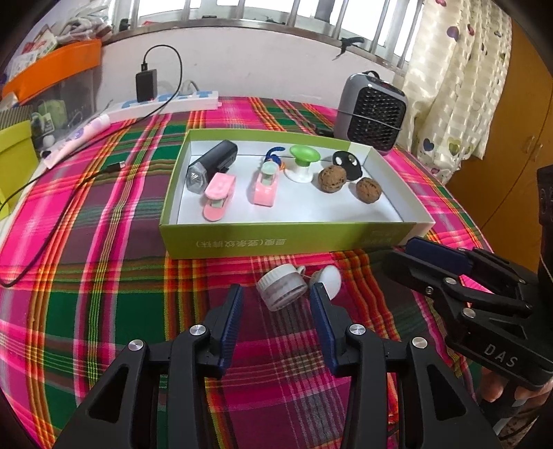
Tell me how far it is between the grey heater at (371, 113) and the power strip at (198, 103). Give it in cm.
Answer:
About 30.0 centimeters.
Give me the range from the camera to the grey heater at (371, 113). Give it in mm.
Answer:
About 261 millimeters.
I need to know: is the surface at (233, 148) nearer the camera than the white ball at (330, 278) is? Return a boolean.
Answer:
False
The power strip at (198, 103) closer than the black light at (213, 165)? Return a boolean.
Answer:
False
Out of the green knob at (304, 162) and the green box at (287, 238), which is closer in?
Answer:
The green box.
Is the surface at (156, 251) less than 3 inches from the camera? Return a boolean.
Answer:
False
